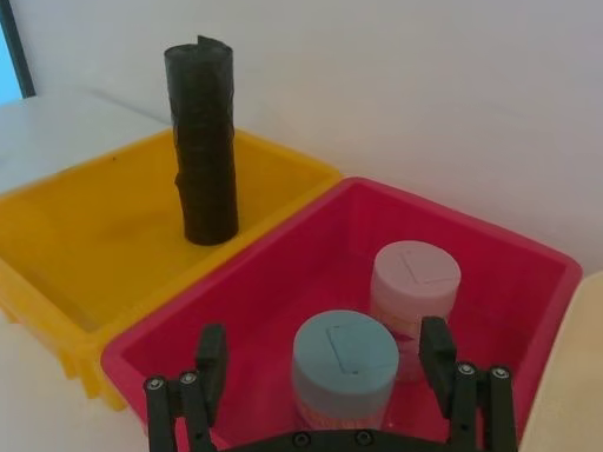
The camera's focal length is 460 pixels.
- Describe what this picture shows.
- A black gripper reaches toward a pale blue-green cylinder in a pinkish-red bin that also holds a pale pink cylinder, beside a yellow bin with a tall black cylinder standing in it.
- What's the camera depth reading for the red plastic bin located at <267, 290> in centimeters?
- Approximately 31.7 centimetres.
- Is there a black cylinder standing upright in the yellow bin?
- Yes, there is.
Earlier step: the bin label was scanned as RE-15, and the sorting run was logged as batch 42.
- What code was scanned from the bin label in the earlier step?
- RE-15
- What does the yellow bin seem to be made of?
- Plastic
